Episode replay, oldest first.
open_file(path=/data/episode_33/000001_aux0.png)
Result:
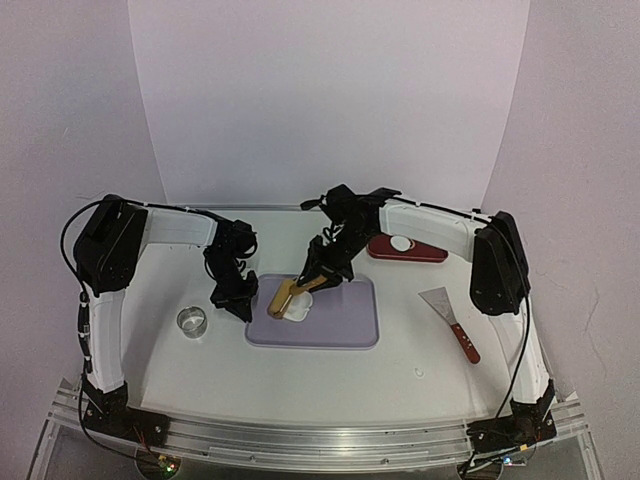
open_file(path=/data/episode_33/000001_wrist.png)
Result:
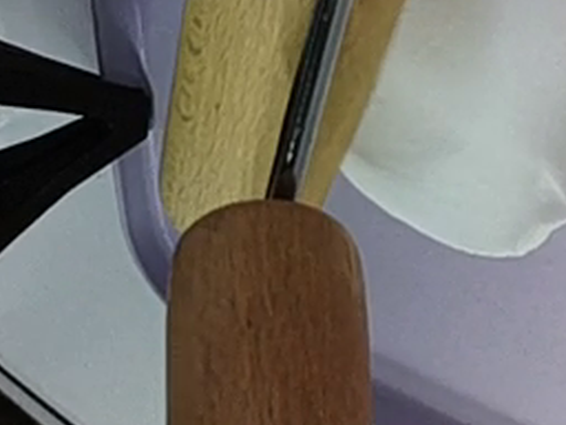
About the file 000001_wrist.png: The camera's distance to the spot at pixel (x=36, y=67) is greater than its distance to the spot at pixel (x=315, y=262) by 99 mm.
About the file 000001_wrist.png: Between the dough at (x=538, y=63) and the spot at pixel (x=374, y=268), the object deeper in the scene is the spot at pixel (x=374, y=268).
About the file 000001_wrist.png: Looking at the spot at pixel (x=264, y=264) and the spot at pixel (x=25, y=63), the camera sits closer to the spot at pixel (x=264, y=264).
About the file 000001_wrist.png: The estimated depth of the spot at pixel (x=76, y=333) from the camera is 360 mm.
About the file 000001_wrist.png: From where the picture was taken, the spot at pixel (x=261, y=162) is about 140 mm away.
